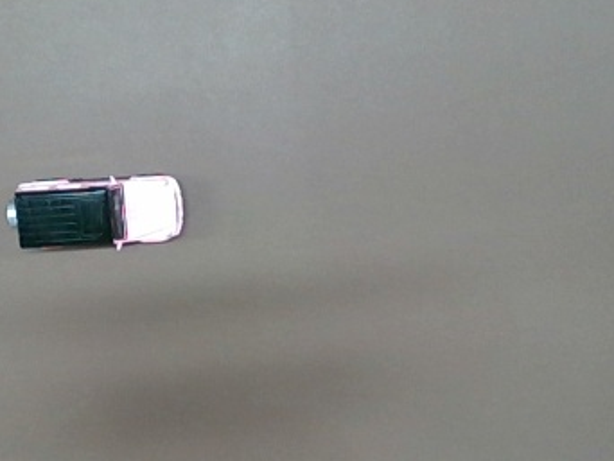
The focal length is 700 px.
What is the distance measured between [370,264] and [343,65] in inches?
6.28

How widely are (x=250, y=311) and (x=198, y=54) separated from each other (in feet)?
0.684

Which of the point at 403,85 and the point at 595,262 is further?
the point at 595,262

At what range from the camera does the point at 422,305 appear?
59.2 cm

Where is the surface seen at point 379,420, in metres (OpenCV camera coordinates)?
(0.062, 0.165, 0.603)

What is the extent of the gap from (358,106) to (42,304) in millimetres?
301

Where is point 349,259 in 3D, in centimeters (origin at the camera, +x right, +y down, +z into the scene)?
(3.3, 2.4, 57.8)

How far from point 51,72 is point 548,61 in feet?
1.266

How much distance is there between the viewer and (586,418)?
2.053 feet

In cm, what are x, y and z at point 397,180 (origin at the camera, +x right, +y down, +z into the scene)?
(7.1, -3.9, 57.4)

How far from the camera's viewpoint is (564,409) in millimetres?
622

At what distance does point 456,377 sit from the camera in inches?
23.83

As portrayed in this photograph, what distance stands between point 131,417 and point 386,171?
29.6cm

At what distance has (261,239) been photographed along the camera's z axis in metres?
0.567

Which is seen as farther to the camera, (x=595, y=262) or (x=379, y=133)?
(x=595, y=262)

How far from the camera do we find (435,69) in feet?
1.854

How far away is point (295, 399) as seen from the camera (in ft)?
1.936

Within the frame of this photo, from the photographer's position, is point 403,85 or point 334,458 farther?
point 334,458

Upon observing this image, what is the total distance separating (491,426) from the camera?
616mm

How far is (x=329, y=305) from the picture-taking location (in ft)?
1.910
